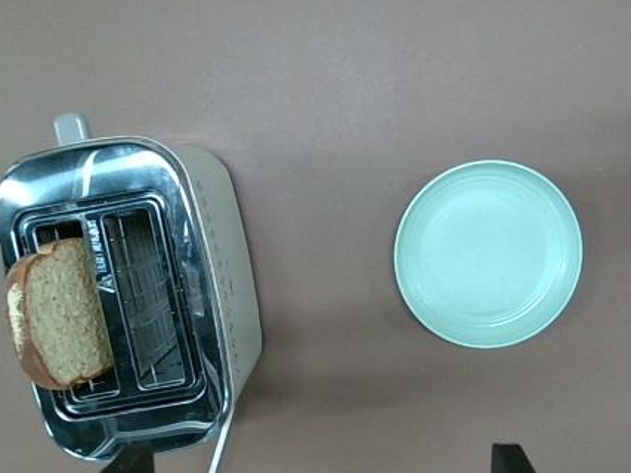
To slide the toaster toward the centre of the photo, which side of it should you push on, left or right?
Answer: Left
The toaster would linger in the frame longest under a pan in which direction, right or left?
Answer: Left
